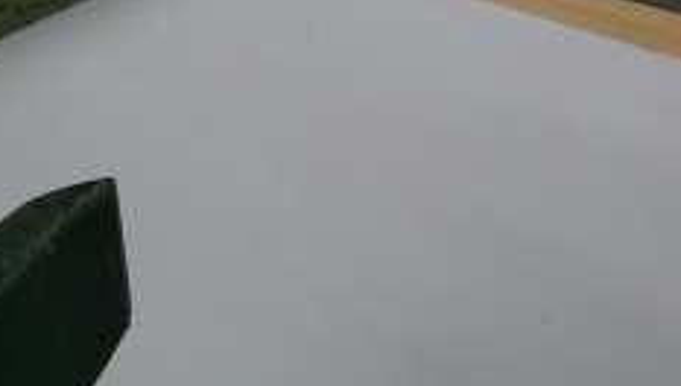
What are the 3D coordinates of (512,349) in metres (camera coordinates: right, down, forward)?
(0.066, 0.060, 0.244)

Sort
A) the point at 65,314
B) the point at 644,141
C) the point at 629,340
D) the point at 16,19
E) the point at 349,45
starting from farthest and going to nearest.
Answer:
the point at 16,19 → the point at 349,45 → the point at 644,141 → the point at 629,340 → the point at 65,314

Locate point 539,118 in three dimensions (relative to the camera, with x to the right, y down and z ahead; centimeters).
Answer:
(10.9, -4.1, 34.2)

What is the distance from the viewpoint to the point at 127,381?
24.6 cm

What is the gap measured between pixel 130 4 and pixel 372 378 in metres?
0.357

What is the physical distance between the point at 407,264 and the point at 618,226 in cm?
9.8

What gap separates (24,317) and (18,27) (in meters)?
0.446

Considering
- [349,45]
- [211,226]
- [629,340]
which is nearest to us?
[629,340]

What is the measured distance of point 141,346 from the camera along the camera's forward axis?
0.258 m

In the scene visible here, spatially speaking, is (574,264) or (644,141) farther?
(644,141)

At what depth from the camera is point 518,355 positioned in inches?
9.52

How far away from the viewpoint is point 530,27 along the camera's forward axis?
1.346 feet

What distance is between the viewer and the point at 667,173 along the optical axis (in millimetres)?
304

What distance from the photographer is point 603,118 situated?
0.338 metres

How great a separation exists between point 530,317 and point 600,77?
180 mm

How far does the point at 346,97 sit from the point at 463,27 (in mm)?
107

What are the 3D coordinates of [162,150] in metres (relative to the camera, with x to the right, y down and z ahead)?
(-0.096, -0.023, 0.346)

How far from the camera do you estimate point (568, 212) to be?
292 mm

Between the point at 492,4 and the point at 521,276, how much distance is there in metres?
0.239

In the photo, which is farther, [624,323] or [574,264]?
[574,264]

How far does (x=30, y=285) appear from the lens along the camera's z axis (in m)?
0.070

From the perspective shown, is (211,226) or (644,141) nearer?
(211,226)

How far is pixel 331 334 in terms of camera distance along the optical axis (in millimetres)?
255
